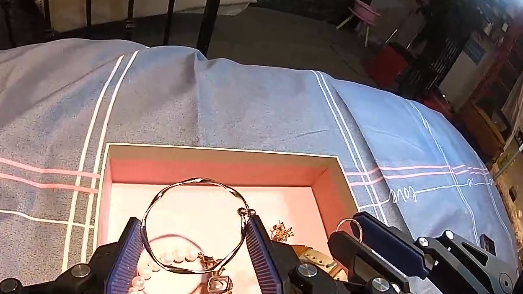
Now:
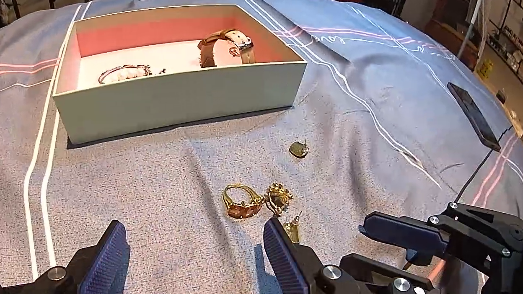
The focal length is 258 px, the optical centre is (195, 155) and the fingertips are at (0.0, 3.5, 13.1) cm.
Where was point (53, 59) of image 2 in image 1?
[72, 171]
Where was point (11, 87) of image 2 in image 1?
[8, 214]
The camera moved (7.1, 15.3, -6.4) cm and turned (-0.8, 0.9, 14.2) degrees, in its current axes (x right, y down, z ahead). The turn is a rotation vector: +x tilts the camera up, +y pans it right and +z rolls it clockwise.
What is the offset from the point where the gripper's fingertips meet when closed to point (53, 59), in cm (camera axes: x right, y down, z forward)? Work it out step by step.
Match in image 1: (72, 171)
Lens distortion: too large to triangulate
Depth by eye ~ 26.5 cm
Right of the camera ~ -17.3 cm
Down from the camera ~ -11.8 cm
From the fingertips = (right, down, depth) - fingertips = (-17.3, -11.8, 26.5) - (0.0, 3.5, 13.1) = (-17.3, -15.3, 13.4) cm
Between the fingers? no
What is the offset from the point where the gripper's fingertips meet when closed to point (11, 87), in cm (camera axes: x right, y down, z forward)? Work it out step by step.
Match in image 1: (8, 214)
Lens distortion: too large to triangulate
Depth by eye ~ 22.5 cm
Right of the camera ~ -20.5 cm
Down from the camera ~ -7.6 cm
From the fingertips = (right, down, depth) - fingertips = (-20.5, -7.6, 22.5) - (0.0, 3.5, 13.1) = (-20.5, -11.1, 9.4) cm
Between the fingers? no
